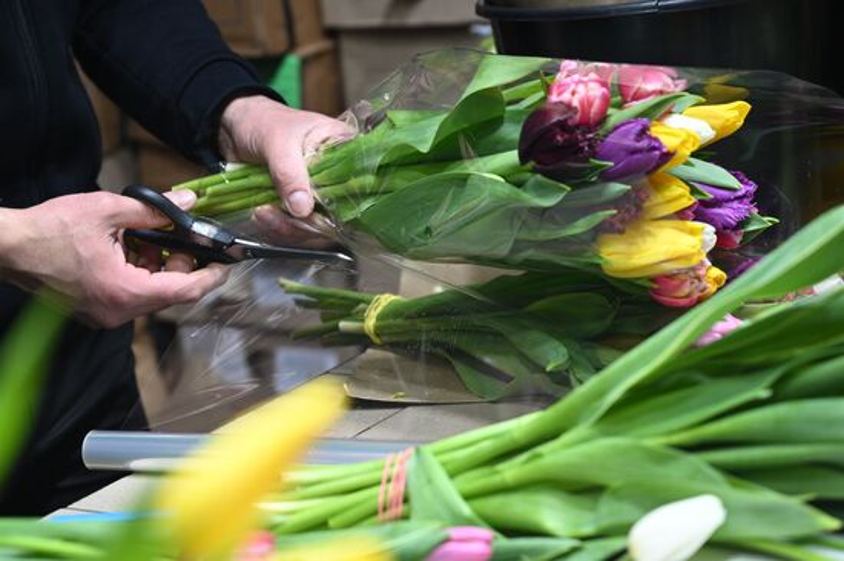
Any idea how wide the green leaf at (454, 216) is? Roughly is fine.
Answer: 6 centimeters
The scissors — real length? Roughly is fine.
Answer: 17 centimeters
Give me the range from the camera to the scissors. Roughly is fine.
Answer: 133 centimeters
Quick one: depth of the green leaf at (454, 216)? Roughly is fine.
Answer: 124 centimeters
